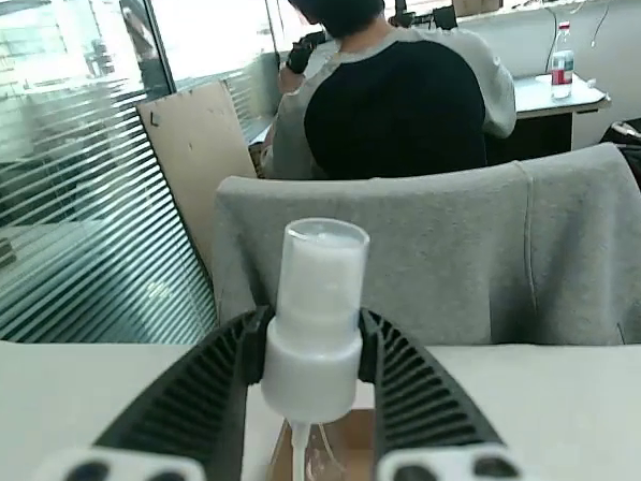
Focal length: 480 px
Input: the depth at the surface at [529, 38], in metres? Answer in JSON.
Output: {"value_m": 2.34}
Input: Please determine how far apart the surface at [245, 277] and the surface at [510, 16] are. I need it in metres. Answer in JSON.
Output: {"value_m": 2.24}
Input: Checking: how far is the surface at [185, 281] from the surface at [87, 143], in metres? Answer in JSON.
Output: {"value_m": 0.48}
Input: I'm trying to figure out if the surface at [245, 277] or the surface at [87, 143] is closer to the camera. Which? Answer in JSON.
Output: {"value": "surface at [245, 277]"}
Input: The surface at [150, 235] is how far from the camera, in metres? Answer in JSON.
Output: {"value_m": 1.35}
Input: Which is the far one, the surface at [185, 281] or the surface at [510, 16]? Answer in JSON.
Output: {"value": "surface at [510, 16]"}
